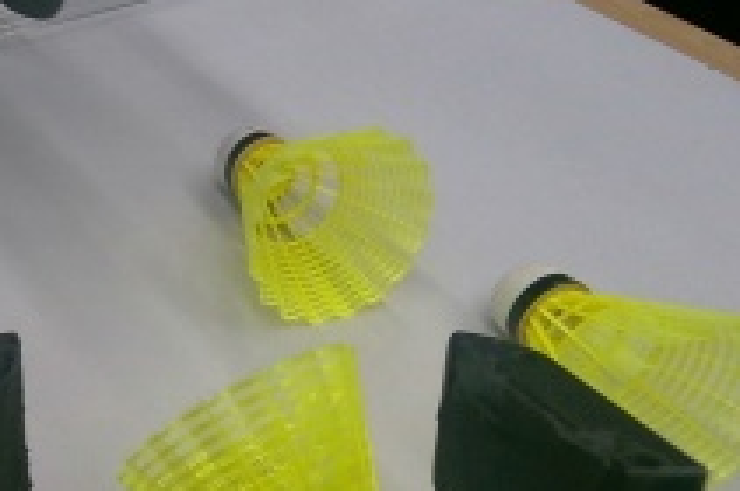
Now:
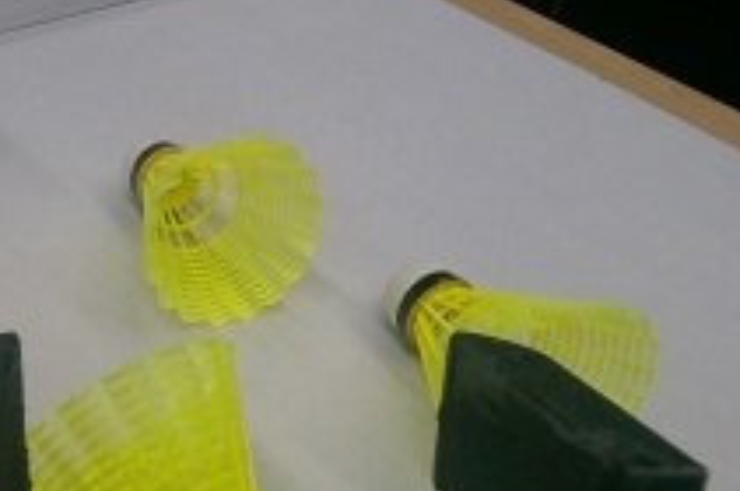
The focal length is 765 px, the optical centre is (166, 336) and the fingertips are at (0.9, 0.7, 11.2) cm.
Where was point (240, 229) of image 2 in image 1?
[339, 224]
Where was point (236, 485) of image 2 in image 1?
out of view
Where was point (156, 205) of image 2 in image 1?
[257, 198]
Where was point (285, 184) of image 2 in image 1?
[392, 178]
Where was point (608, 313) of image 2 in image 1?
out of view
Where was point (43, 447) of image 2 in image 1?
[165, 454]
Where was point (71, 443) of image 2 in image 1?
[196, 452]
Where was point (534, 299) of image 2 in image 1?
[665, 307]
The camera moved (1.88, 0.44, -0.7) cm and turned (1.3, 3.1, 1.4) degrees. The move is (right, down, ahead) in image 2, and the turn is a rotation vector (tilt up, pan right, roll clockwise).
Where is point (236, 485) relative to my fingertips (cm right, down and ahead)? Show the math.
Match in image 1: out of view, so can't triangulate
Estimated depth ≈ 17.4 cm
Right of the camera = (x - centre x) · depth / focal length = (236 - 166) · 17.4 / 765 = 1.6 cm
Down from the camera = (y - centre y) · depth / focal length = (485 - 336) · 17.4 / 765 = 3.4 cm
Offset = (right, down, depth) - fingertips = (1.6, 3.4, 17.4) - (0.9, 0.7, 11.2) = (0.7, 2.7, 6.2) cm
Between the fingers? no
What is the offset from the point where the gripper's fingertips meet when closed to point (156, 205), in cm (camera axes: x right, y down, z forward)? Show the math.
Match in image 1: (257, 198)
Lens distortion: small
Without the rotation = (257, 198) rotated by (-1.3, -3.1, -1.4) degrees = (212, 215)
Shift in x = 212 - 156 = 56 px
Pixels from centre = 212 - 166 = 46 px
Depth = (focal length · move right - pixels from centre · move ahead) / shift = (765 · 1.88 - 46 · (-0.7)) / 56 = (1438.2 - (-32.2)) / 56 = 1470.4 / 56 = 26.3 cm
Right of the camera = (x - centre x) · depth / focal length = (156 - 166) · 26.3 / 765 = -0.3 cm
Down from the camera = (y - centre y) · depth / focal length = (205 - 336) · 26.3 / 765 = -4.5 cm
Offset = (right, down, depth) - fingertips = (-0.3, -4.5, 26.3) - (0.9, 0.7, 11.2) = (-1.2, -5.2, 15.1) cm
Between the fingers? no
